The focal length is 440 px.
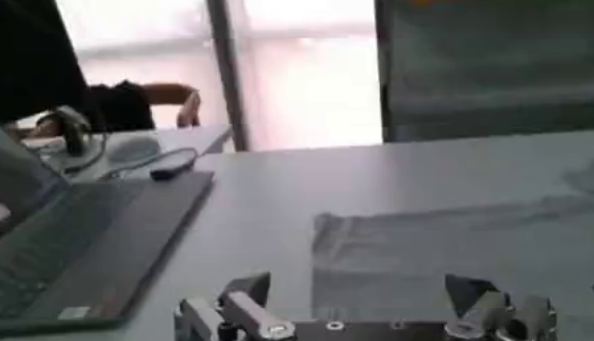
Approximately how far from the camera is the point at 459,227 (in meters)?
0.49

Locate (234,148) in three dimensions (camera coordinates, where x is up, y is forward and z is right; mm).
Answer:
(104, 2128, -292)

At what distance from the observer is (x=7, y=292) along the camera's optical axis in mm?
481

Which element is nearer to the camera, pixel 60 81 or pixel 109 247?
pixel 109 247

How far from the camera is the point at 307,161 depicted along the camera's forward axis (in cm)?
76.1

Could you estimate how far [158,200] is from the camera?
2.158 feet

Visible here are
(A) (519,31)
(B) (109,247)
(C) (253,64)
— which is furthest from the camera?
(C) (253,64)

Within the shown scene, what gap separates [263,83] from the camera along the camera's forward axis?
1.98m

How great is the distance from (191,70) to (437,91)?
118.4cm

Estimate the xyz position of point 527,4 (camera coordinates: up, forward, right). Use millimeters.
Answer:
(573, 1444, 794)

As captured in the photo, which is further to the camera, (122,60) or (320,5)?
(122,60)

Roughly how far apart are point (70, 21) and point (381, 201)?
200.3 centimetres

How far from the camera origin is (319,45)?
184.7 cm

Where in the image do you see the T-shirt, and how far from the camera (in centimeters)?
(490,245), 45.3 centimeters

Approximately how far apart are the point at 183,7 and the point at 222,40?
0.22 m

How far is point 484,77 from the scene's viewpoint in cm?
139.0

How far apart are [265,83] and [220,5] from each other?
0.37 metres

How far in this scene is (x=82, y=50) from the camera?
6.941 ft
